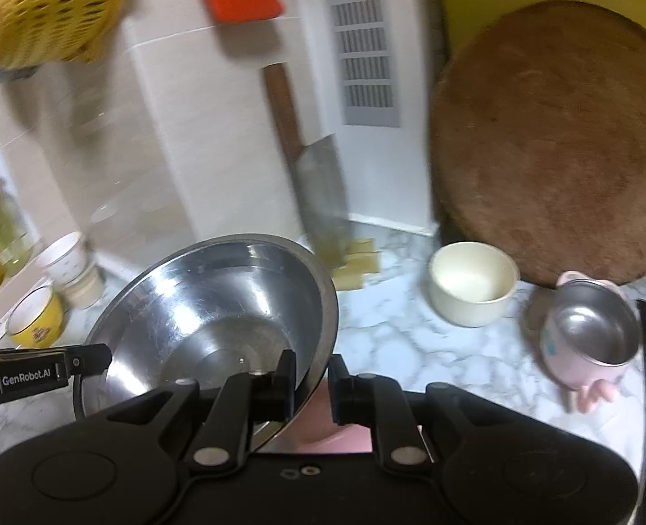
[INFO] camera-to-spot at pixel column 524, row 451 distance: 5.0 centimetres
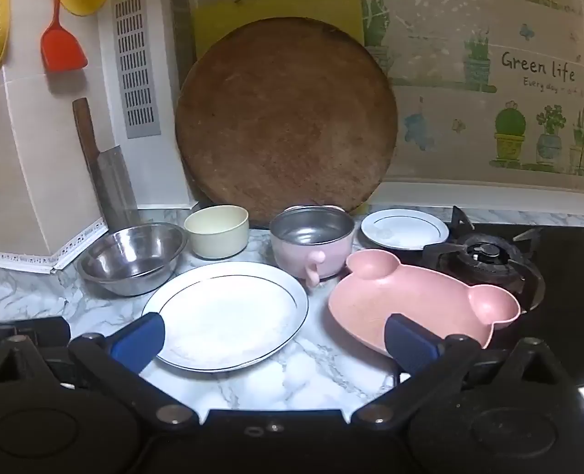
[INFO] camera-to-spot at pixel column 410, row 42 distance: 56.2 centimetres
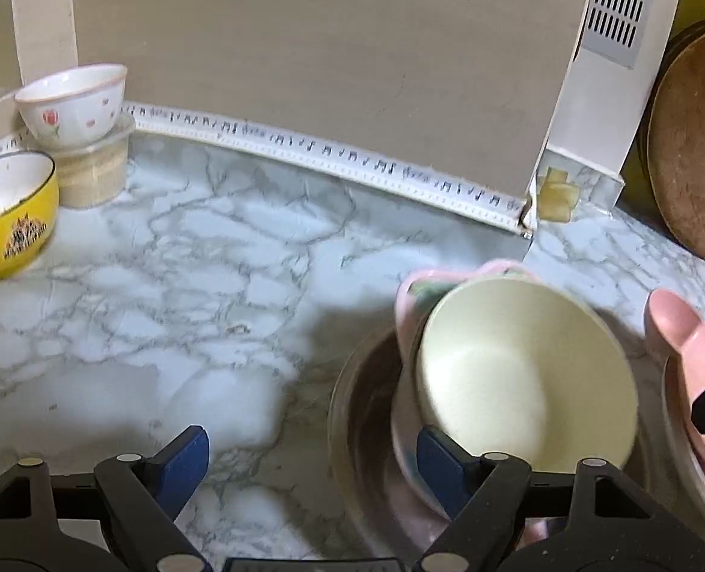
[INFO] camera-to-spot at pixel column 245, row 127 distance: 39.3 centimetres
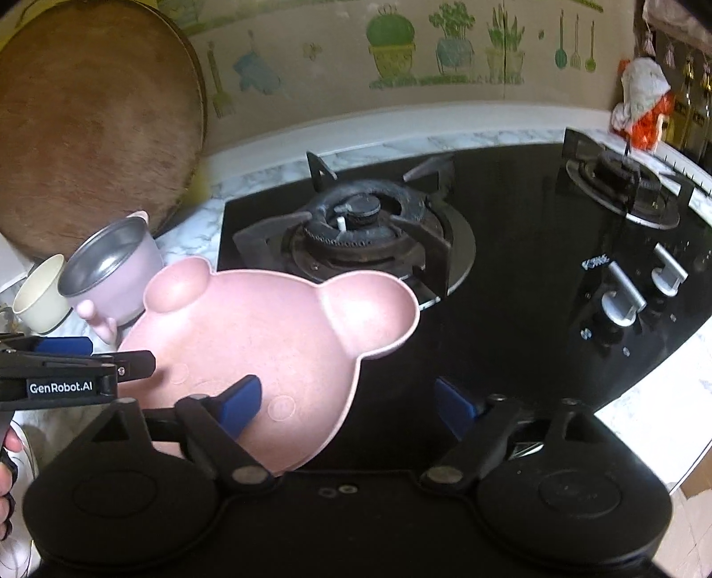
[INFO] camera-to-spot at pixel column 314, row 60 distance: 39.4 centimetres
